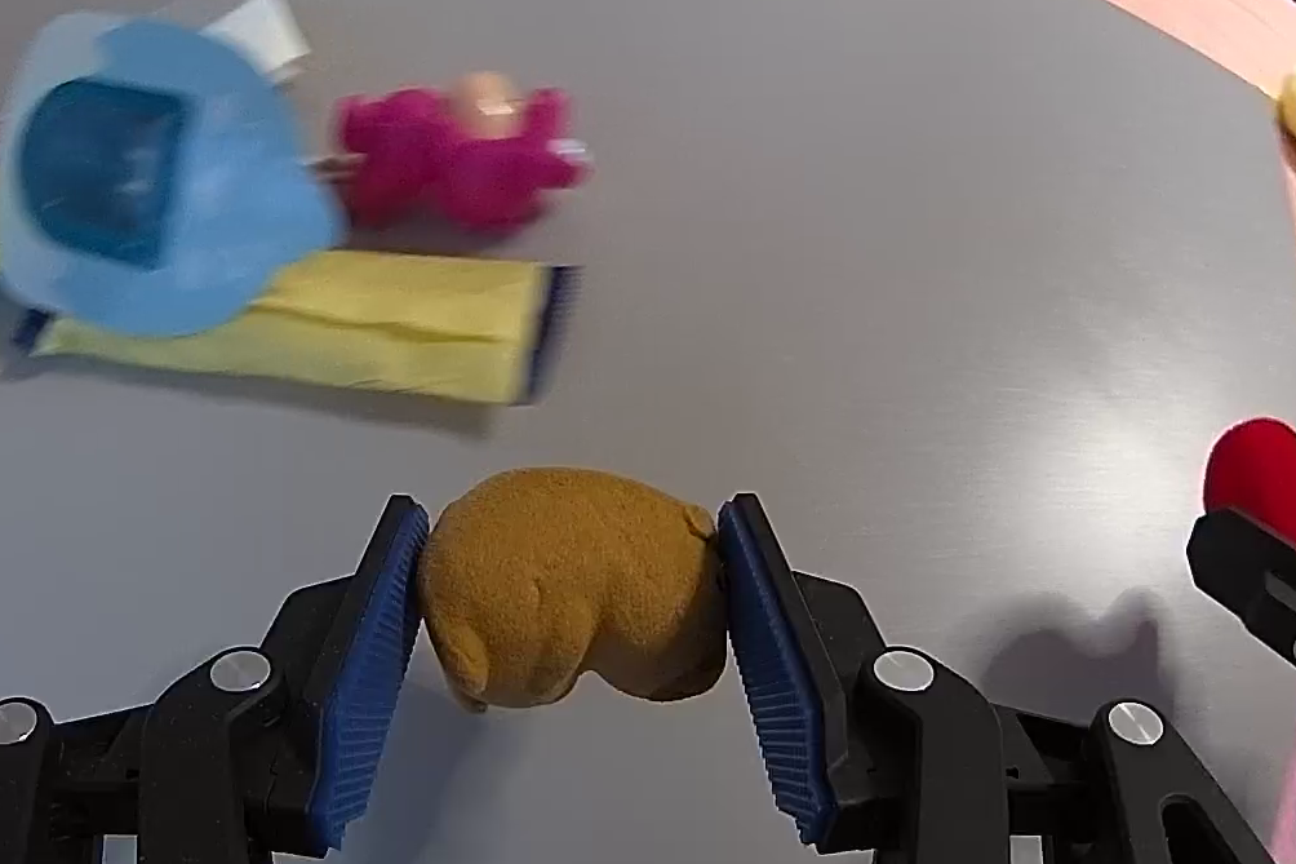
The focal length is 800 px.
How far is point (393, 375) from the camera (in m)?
0.181
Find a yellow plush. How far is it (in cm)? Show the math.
Position in the image: (554, 576)
Opposite edges: (420, 592), (719, 579)
Span in pixels = √((719 − 420)² + (592 − 579)²) = 299 px
Actual span ≈ 4.0 cm
Distance = focal length × actual span ÷ span in pixels = 800 × 4.0 ÷ 299 = 10.7 cm
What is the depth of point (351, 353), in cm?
18.2
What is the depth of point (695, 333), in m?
0.201
